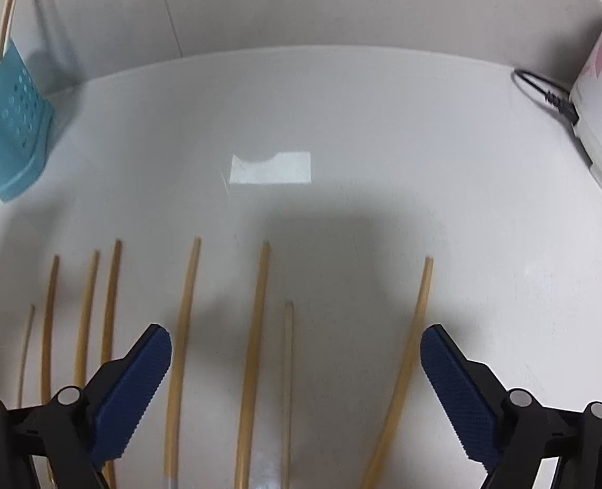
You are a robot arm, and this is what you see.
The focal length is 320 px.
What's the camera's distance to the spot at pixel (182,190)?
9.5 in
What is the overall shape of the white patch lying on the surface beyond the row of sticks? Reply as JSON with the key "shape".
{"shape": "rectangle"}
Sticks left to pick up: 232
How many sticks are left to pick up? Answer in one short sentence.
There are 232 sticks left to pick up.
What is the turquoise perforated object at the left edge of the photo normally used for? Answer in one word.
Storage
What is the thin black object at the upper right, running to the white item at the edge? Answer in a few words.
A black cable
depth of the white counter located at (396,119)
10.7 in
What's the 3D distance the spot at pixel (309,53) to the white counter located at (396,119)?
5.5 in
